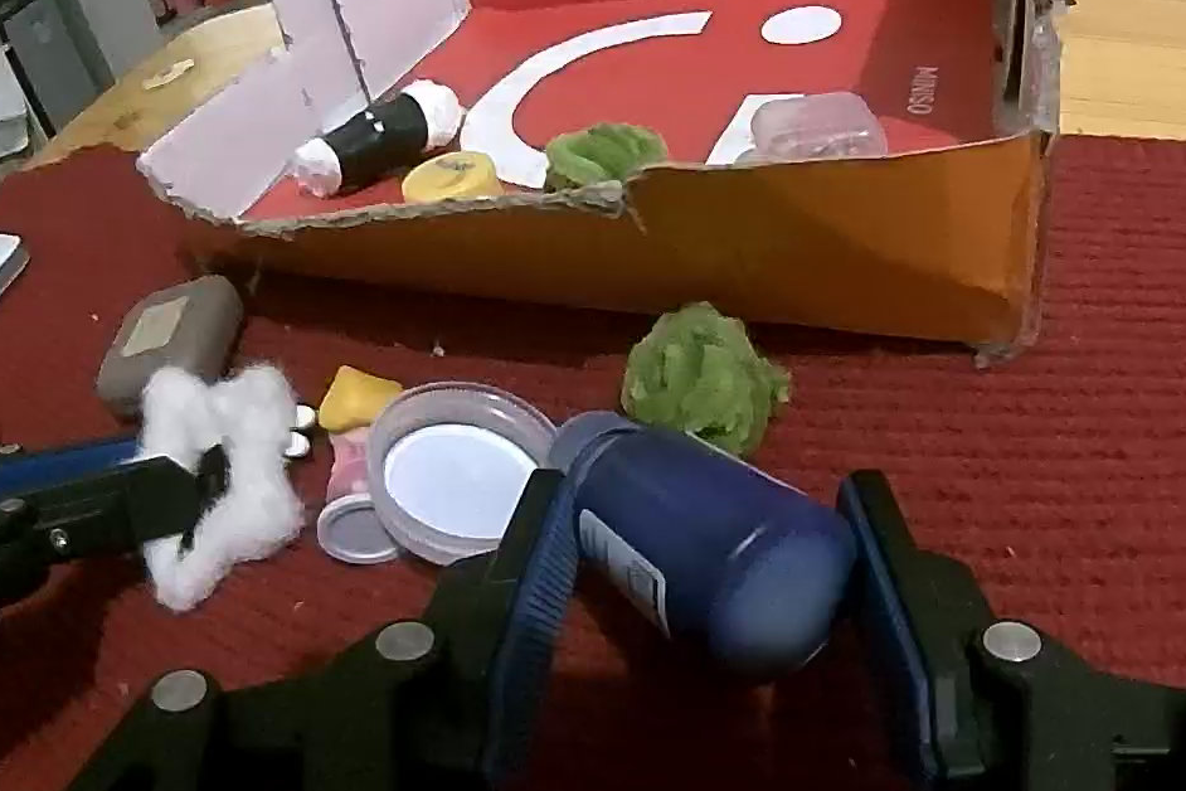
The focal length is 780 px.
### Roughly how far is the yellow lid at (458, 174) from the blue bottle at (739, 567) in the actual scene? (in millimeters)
~177 mm.

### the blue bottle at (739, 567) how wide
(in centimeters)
~2.6 cm.

